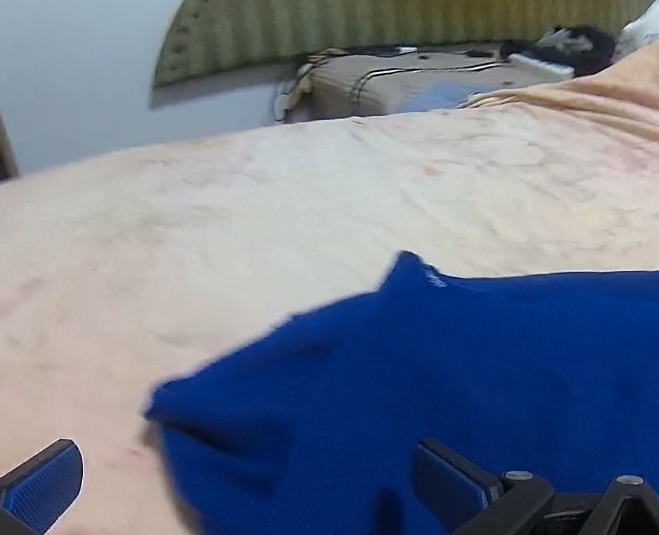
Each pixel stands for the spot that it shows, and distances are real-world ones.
From point column 451, row 244 to point column 351, row 522 it is 9 inches.
Comparing point column 204, row 427 with point column 351, row 522, the object at greater depth is point column 204, row 427.
Weighing point column 615, row 22 against point column 644, row 314 for camera distance, the nearer is point column 644, row 314.
Along the camera's viewing axis, point column 414, row 368 is 9 inches out.
The depth of point column 128, row 419 is 9 inches.
The estimated depth of point column 451, row 244 from the camera is 14 inches.
Point column 615, row 22 lies at a distance from point column 204, row 427 of about 81 inches.
